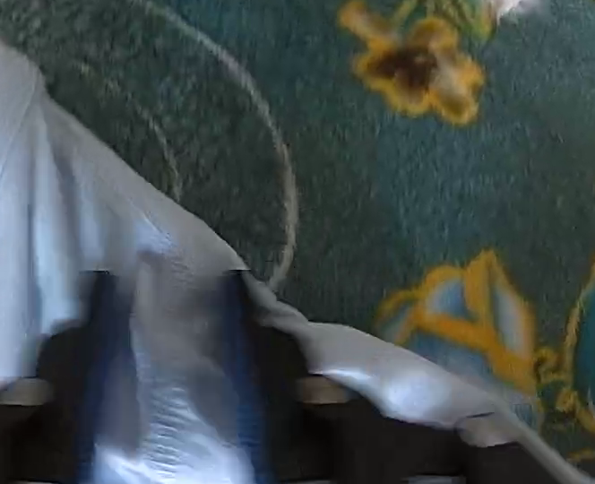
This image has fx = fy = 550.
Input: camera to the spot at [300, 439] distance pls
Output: 8.2 centimetres from the camera.
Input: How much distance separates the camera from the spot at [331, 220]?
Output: 13.7 centimetres or so.
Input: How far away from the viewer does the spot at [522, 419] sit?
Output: Approximately 14.7 centimetres.
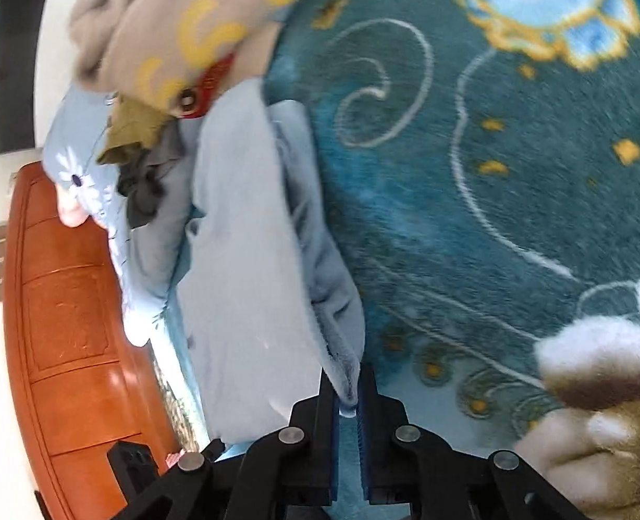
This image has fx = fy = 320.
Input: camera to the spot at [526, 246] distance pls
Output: 10.3 centimetres from the camera.
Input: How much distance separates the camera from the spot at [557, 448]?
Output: 8.7 centimetres or so.
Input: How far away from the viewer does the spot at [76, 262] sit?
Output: Approximately 98.6 centimetres.
